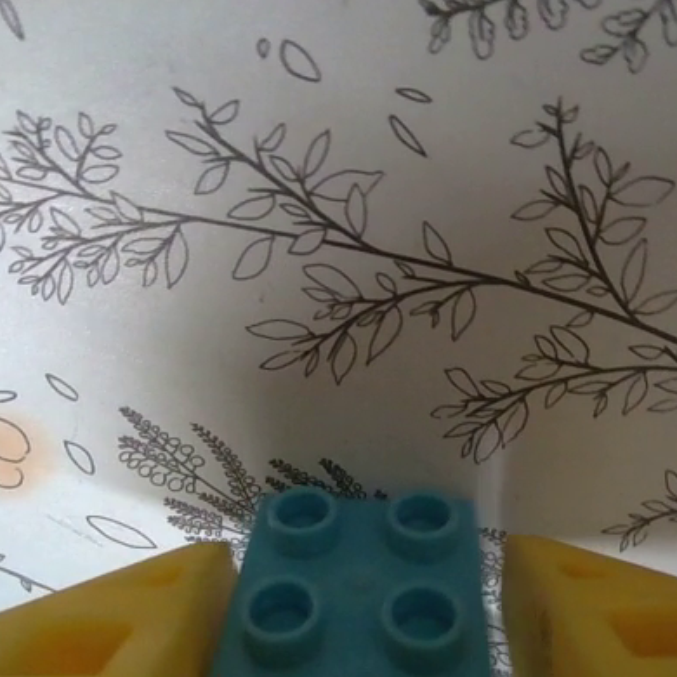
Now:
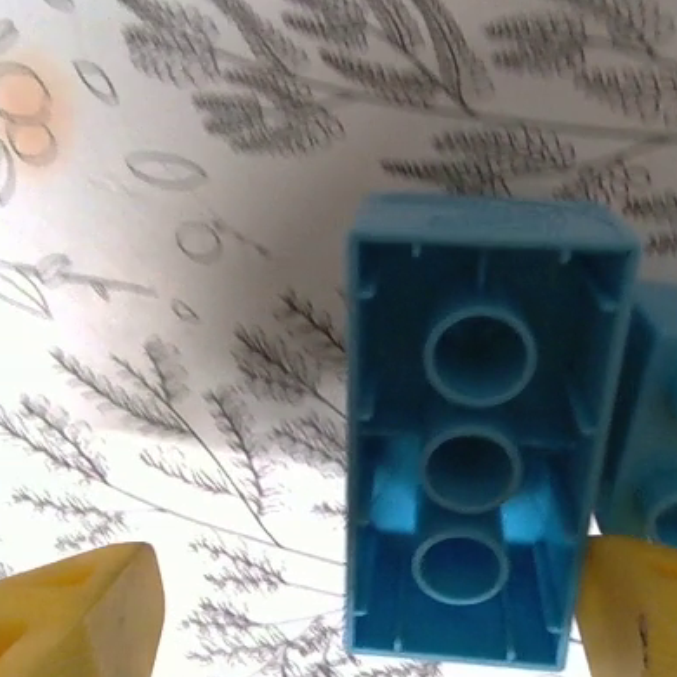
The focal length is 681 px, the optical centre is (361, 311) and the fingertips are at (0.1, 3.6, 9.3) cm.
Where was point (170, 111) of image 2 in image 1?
[141, 500]
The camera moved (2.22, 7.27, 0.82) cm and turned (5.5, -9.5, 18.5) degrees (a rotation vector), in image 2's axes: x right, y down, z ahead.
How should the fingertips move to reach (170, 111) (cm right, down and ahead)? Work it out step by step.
Match in image 1: (141, 500)
Lens distortion: small
Without the rotation = (141, 500) rotated by (-5.5, 9.5, -18.5) degrees = (334, 608)
Parallax in y = 608 - 111 = 497 px
Pixels from centre = 608 - 311 = 297 px
Depth = (focal length * move down - pixels from centre * move ahead) / parallax = (681 * 7.27 - 297 * 0.82) / 497 = (4950.87 - 243.54) / 497 = 4707.33 / 497 = 9.5 cm
Right of the camera = (x - centre x) * depth / focal length = (170 - 361) * 9.5 / 681 = -2.7 cm
Down from the camera = (y - centre y) * depth / focal length = (111 - 311) * 9.5 / 681 = -2.8 cm
Offset = (right, down, depth) - fingertips = (-2.7, -2.8, 9.5) - (0.1, 3.6, 9.3) = (-2.8, -6.4, 0.2) cm
Between the fingers? no
